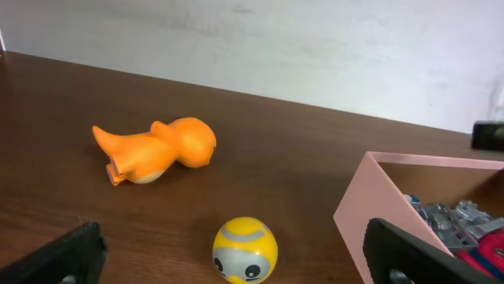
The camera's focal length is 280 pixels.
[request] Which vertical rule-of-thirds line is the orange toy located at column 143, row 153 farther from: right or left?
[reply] right
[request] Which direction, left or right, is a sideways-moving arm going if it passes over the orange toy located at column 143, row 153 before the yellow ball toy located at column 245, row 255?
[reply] right
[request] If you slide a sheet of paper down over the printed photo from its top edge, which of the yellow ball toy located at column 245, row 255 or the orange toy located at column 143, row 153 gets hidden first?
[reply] the orange toy
